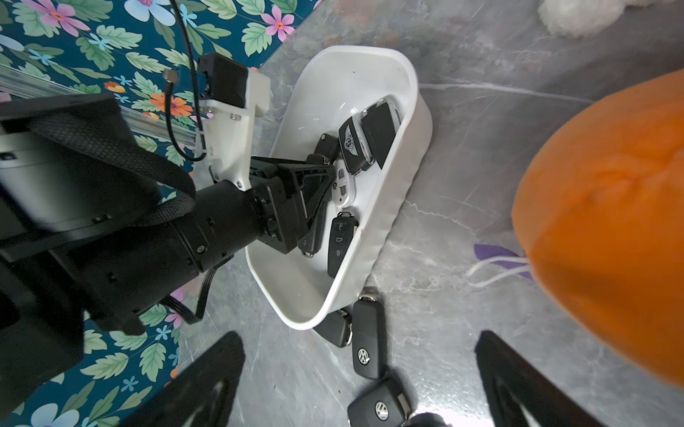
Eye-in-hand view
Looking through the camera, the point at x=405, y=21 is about 26.6 cm away.
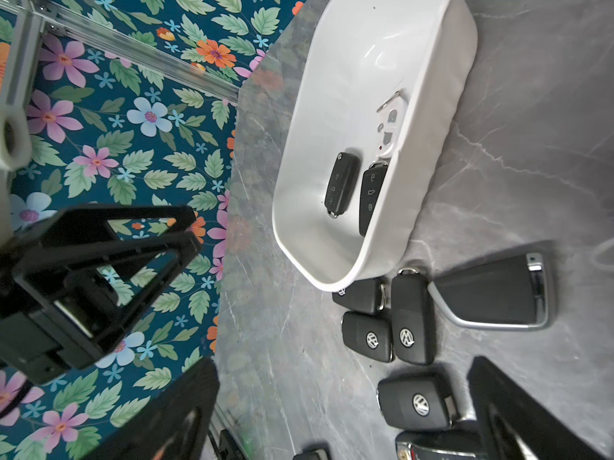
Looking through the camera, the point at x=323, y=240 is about 27.2 cm away.
